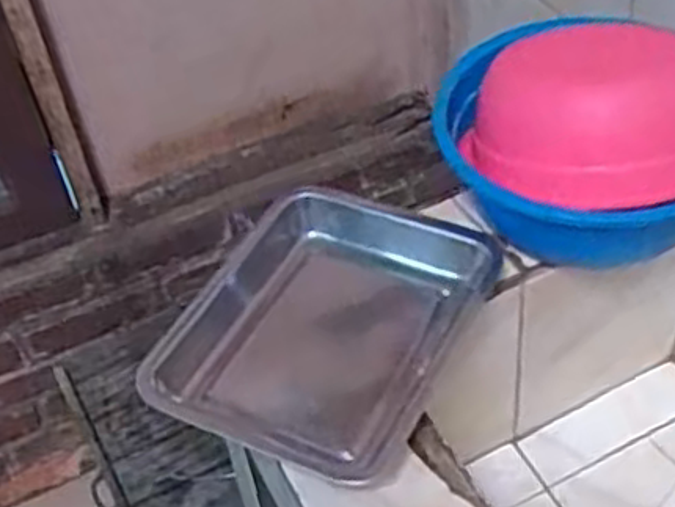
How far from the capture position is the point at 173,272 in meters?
1.605

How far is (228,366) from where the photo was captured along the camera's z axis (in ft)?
3.050

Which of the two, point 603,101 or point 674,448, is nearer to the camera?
point 603,101

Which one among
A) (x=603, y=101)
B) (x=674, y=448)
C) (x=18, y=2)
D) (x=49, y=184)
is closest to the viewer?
(x=603, y=101)

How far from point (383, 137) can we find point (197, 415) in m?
0.887

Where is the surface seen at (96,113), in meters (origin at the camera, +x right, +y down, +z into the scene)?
(-0.357, -0.207, 1.494)

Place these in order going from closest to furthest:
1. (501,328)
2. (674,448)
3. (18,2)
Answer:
(501,328) < (674,448) < (18,2)

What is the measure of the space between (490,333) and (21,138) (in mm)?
801

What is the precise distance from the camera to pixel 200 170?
158.9 centimetres

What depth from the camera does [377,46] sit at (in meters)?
1.620

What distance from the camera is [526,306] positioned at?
993 millimetres

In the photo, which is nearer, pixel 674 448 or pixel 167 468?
pixel 674 448

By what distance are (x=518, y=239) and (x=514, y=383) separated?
0.194 metres

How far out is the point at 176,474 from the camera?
1.347 meters

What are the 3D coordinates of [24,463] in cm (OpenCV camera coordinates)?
(-53.4, 35.9, 171.3)

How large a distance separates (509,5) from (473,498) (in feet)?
2.898

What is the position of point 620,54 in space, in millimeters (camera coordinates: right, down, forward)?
(272, -191, 945)

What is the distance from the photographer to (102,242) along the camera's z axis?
154.7 centimetres

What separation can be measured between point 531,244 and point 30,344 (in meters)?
0.939

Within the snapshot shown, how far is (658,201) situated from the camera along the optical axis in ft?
2.816

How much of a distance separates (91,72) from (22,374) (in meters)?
0.492

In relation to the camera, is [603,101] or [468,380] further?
[468,380]

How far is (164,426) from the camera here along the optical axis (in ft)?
4.535
